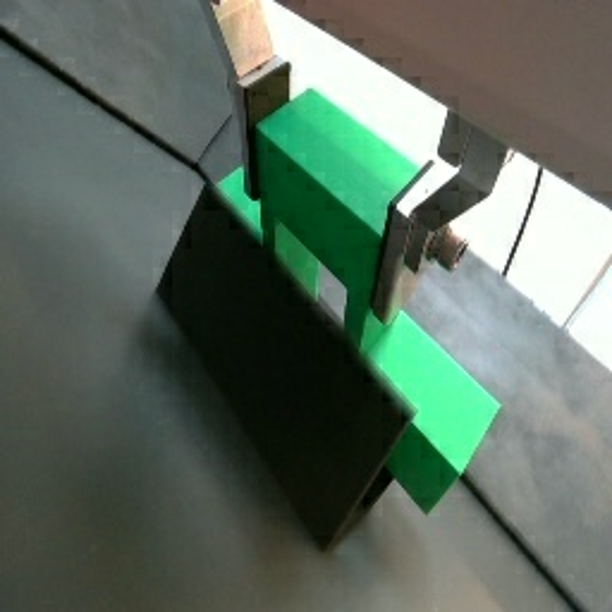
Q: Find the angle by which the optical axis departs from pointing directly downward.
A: about 79 degrees
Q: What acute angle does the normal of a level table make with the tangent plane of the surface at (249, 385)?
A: about 0 degrees
